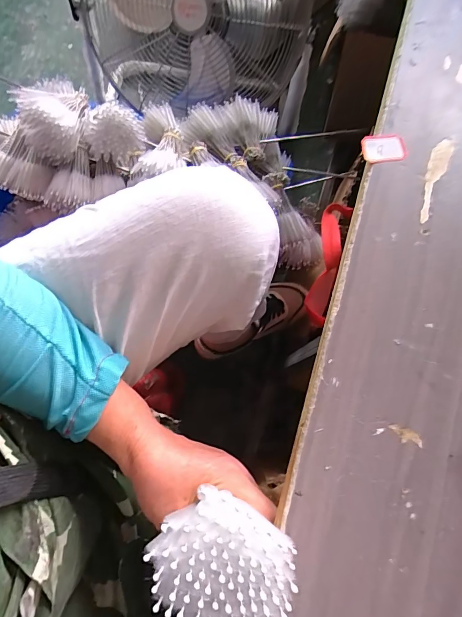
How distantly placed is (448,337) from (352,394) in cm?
8.5

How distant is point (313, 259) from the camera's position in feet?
2.182

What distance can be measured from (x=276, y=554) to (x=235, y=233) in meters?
0.203

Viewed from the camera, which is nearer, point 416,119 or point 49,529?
point 49,529

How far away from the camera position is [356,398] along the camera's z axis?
261mm

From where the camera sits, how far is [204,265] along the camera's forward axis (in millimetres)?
273

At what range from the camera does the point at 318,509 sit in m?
0.244

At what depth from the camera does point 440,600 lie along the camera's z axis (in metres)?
0.236

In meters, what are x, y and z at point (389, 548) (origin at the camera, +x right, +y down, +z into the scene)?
(0.103, 0.155, 0.241)

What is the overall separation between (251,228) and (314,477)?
179mm

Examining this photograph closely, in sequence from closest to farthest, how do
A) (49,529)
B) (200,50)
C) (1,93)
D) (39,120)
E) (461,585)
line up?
(461,585) < (49,529) < (39,120) < (200,50) < (1,93)

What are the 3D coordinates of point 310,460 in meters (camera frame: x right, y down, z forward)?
(0.053, 0.102, 0.251)

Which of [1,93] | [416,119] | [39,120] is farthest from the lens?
[1,93]

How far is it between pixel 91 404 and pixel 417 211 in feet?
0.936

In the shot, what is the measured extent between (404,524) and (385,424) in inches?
2.51

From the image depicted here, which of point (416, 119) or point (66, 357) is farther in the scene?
point (416, 119)

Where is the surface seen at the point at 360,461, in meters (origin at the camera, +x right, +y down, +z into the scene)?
(0.088, 0.104, 0.252)

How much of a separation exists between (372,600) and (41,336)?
0.906 feet

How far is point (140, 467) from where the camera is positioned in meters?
0.265

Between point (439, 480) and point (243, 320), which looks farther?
point (243, 320)

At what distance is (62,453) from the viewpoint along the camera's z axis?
0.978 ft

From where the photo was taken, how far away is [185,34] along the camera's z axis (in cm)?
78.4

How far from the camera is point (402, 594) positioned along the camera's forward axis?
0.235 m
